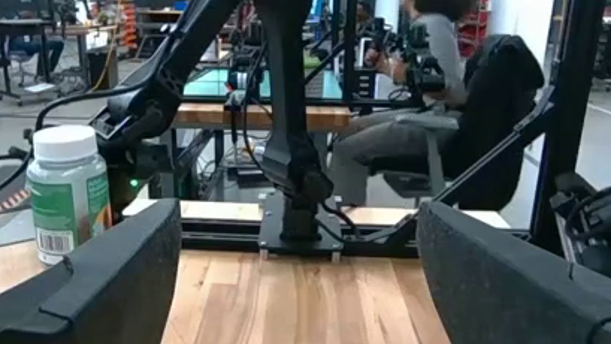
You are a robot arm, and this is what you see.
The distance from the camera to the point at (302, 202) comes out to 0.74 m.
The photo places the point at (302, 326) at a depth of 0.59 m.
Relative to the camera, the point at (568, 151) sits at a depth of 0.70 m.
